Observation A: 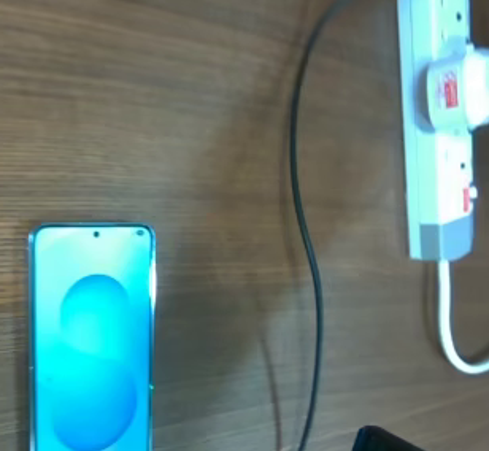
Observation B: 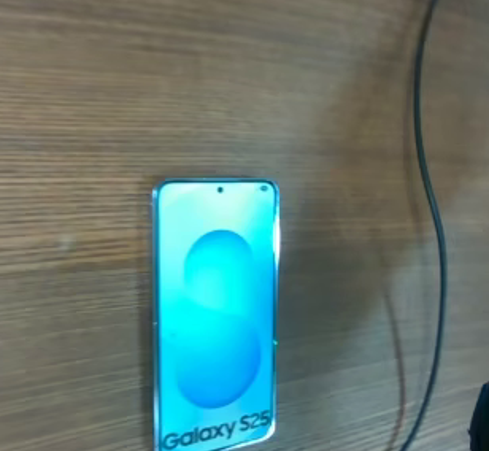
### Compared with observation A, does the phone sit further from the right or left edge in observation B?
Left

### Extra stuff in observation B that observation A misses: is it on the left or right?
Left

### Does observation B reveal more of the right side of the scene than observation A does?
No

